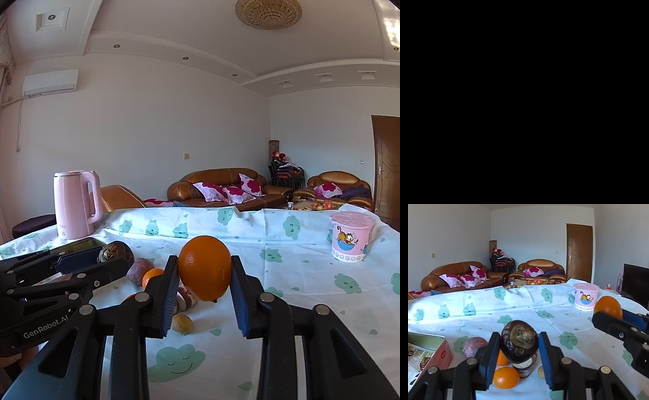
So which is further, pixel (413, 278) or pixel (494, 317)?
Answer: pixel (413, 278)
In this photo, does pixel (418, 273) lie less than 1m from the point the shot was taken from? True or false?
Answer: false
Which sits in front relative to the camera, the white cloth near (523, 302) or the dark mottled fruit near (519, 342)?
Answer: the dark mottled fruit
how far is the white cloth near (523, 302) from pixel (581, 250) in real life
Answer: roughly 4.22m
